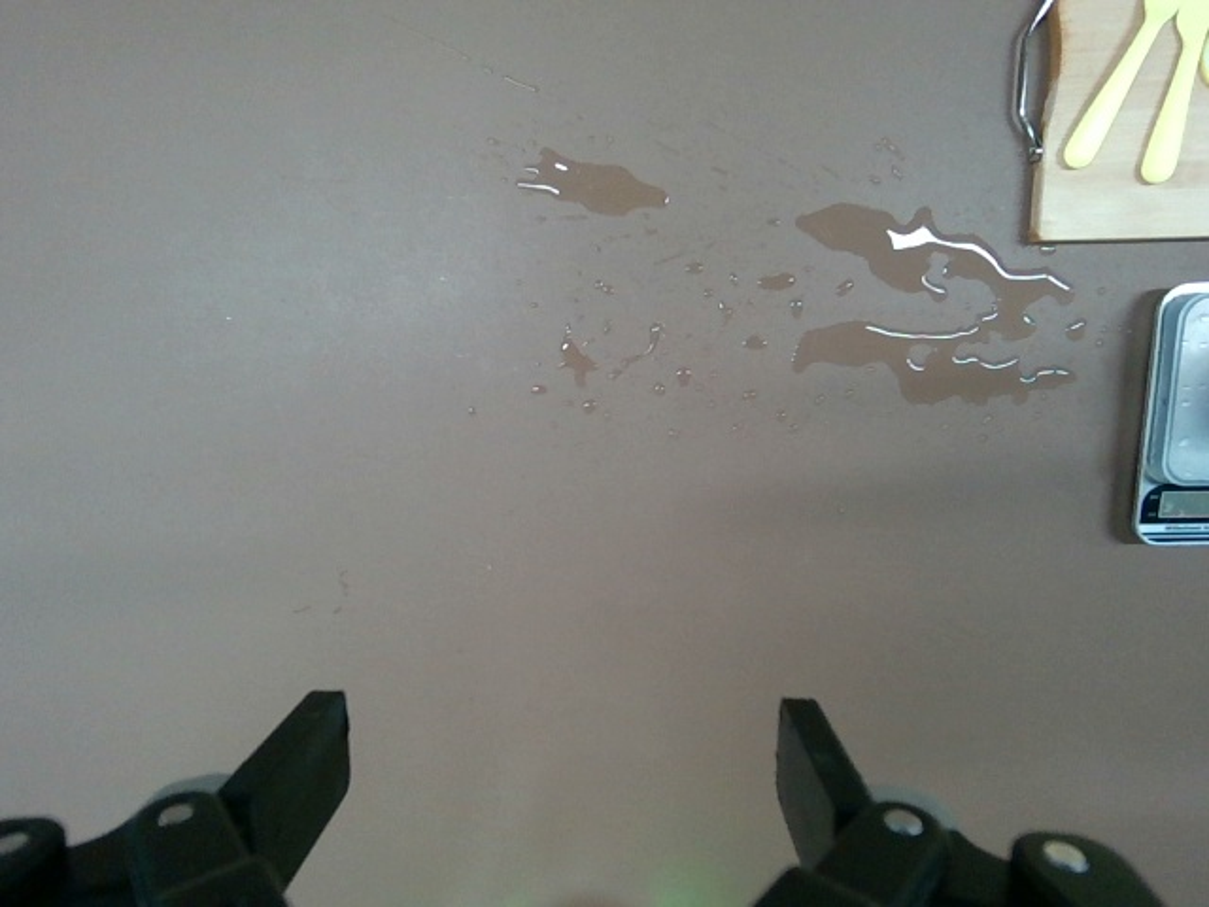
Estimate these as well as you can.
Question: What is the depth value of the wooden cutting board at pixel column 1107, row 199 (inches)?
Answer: 21.1

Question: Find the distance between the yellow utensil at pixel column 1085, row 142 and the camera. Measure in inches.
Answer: 20.7

